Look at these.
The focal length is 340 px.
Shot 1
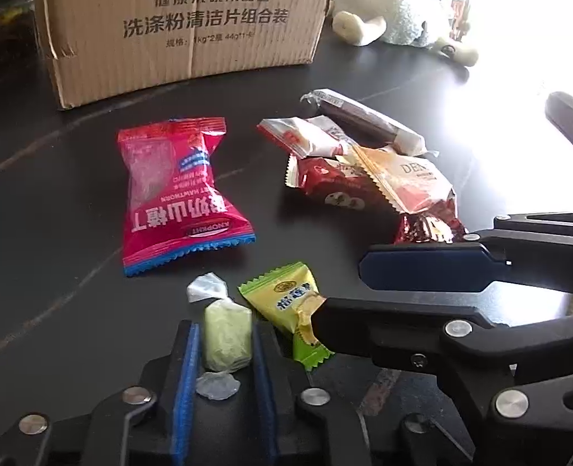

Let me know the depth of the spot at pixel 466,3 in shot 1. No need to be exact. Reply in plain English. Estimated at 259 centimetres.
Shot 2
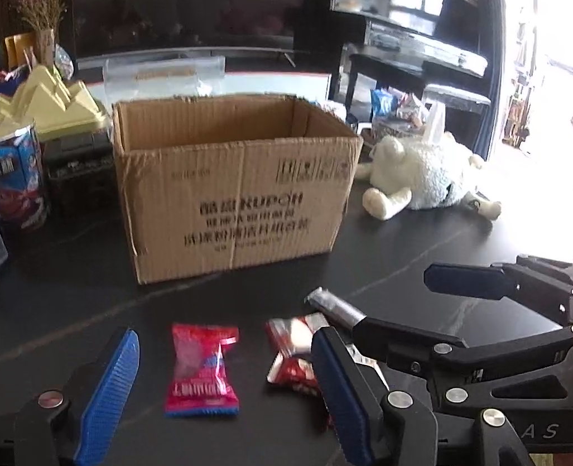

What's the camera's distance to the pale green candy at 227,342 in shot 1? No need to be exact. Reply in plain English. Somewhere near 12 centimetres.
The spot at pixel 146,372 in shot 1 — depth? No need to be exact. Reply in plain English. I'd estimate 9 centimetres.
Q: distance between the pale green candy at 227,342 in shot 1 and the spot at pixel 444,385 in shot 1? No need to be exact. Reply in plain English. Around 8 centimetres, point to point.
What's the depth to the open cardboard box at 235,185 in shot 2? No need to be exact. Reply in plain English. I'd estimate 30 centimetres.
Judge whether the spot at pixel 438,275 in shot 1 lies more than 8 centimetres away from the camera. Yes
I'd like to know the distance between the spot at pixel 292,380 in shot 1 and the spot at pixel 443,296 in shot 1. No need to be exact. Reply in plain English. Around 12 centimetres, point to point.
